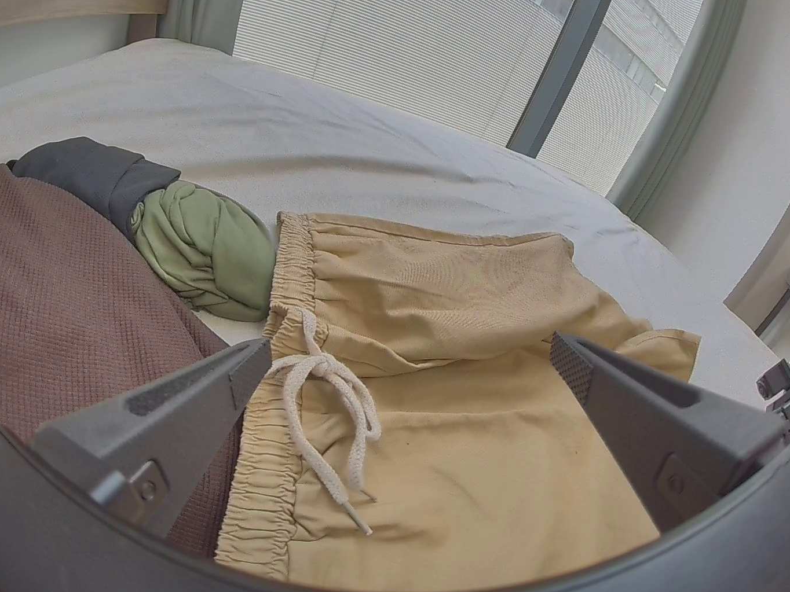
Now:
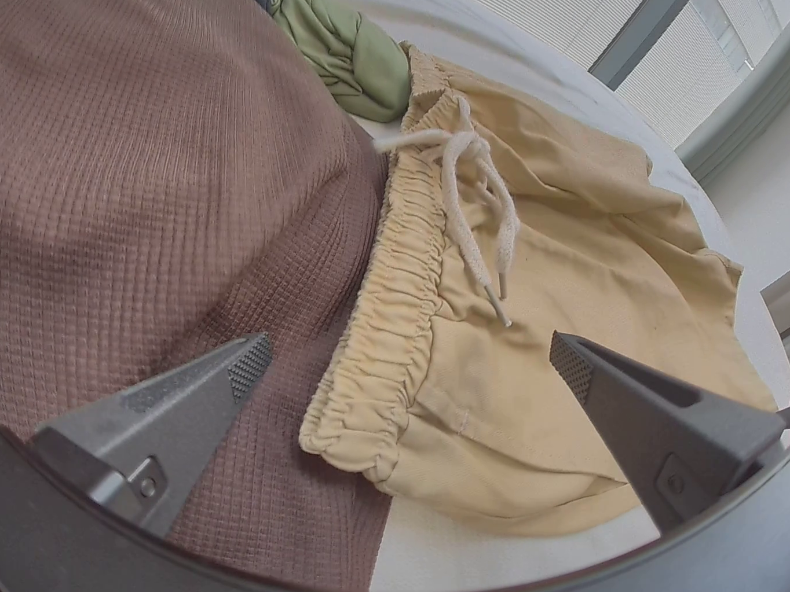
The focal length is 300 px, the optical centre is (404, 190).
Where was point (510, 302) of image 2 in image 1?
[382, 501]
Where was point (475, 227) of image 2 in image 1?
[333, 443]
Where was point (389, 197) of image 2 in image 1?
[241, 440]
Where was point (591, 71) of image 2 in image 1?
[512, 139]
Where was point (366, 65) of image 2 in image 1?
[226, 273]
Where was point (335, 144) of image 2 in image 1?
hidden
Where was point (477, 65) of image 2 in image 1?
[371, 201]
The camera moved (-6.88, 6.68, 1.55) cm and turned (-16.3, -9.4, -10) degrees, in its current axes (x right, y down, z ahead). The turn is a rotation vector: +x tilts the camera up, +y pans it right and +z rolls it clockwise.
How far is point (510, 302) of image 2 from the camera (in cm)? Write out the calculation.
Same point in image 1: (382, 501)
Lens distortion: too large to triangulate
Depth by eye ≈ 14.6 cm
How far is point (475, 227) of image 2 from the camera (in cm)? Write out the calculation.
Same point in image 1: (333, 443)
Lens distortion: too large to triangulate
Depth by eye ≈ 15.0 cm
